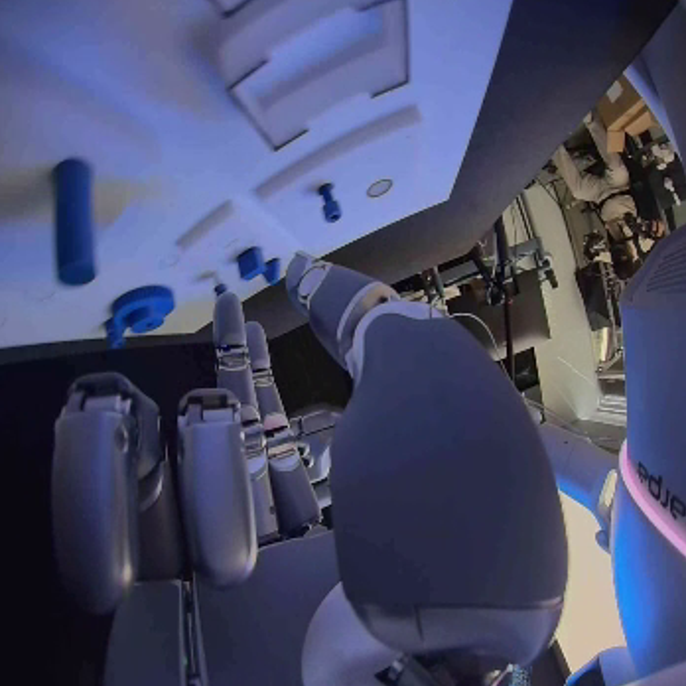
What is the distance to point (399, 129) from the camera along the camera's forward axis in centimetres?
14.6

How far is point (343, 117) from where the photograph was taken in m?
0.128

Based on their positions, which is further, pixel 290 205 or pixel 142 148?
pixel 290 205

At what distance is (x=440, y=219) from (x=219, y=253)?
0.300 metres

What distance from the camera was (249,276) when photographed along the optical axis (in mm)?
216

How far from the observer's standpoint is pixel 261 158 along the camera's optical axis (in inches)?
5.33

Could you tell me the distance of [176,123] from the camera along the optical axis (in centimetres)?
8.8

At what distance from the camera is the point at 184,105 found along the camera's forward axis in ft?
0.272

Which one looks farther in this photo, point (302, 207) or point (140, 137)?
point (302, 207)

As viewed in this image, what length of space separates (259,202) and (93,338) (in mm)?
219

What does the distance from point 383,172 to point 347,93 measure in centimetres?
9.4

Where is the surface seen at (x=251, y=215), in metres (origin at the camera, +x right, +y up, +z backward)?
(-0.064, 0.074, -0.177)

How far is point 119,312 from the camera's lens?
0.179m

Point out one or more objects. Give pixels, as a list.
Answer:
- board [97,28]
- short cylinder [71,217]

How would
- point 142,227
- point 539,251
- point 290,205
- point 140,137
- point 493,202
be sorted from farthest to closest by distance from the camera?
point 539,251 > point 493,202 > point 290,205 > point 142,227 > point 140,137

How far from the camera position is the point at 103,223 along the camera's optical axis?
0.106 meters

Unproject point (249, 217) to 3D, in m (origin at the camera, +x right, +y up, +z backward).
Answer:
(-0.066, 0.074, -0.178)

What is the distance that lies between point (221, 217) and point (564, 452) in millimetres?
569
